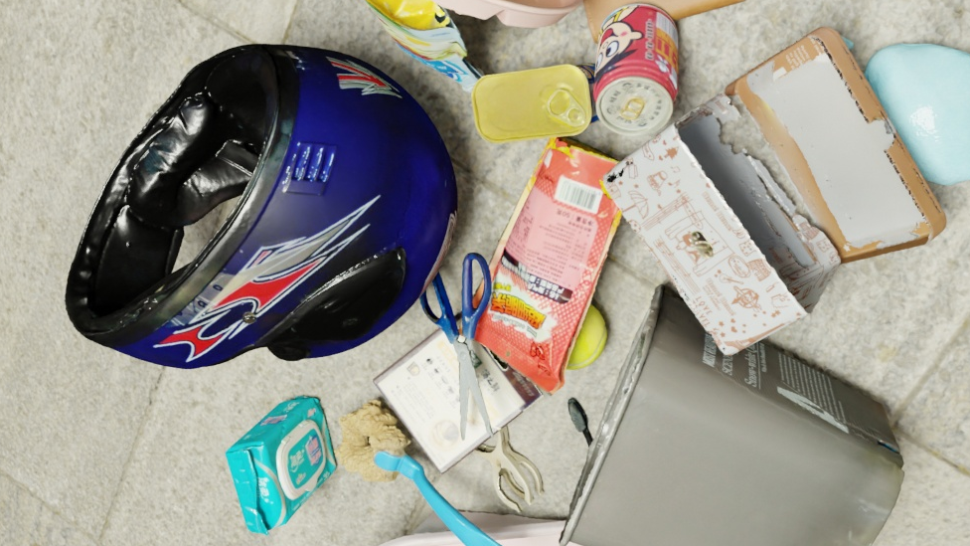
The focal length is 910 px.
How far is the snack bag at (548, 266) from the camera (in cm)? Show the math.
Edge pixels: (587, 147), (512, 367)
True size: about 20.2 cm
Size in pixels = sqrt((587 - 512)^2 + (367 - 147)^2) = 232 px
Depth = focal length * true size / size in pixels = 910 * 20.2 / 232 = 79.2 cm
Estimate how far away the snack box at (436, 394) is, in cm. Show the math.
Edge pixels: (429, 461), (530, 381)
True size: about 12.3 cm
Size in pixels = sqrt((530 - 429)^2 + (461 - 381)^2) = 129 px
Depth = focal length * true size / size in pixels = 910 * 12.3 / 129 = 86.8 cm
